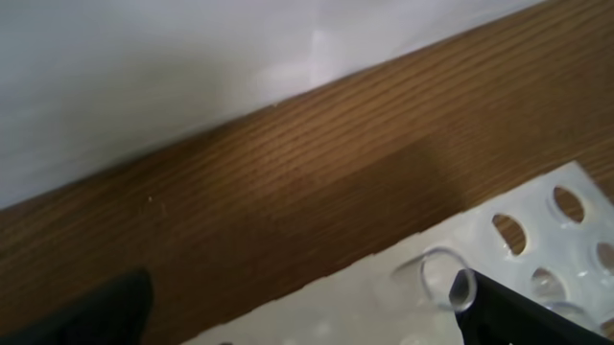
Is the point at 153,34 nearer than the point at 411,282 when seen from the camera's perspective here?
No

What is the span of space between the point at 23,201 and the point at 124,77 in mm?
135

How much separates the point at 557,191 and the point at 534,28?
0.238 m

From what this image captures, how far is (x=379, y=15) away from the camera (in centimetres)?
22.0

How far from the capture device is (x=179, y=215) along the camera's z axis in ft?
0.707

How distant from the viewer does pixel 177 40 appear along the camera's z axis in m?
0.168

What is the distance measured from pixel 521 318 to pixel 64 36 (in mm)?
198

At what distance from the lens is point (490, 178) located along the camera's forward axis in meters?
0.232

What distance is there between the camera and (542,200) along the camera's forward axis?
0.131 meters

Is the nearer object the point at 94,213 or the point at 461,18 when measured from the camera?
the point at 94,213

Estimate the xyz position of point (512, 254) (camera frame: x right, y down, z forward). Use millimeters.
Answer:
(86, 33, 125)

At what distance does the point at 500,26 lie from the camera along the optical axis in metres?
0.289

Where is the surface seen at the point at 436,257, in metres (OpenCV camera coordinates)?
(0.054, 0.034, 0.124)

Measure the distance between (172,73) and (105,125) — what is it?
2.23 inches

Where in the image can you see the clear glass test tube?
(440,278)

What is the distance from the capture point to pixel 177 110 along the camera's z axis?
0.211 metres

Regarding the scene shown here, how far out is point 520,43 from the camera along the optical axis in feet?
0.923

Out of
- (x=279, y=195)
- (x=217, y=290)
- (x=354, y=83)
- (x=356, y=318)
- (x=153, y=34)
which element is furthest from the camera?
(x=354, y=83)
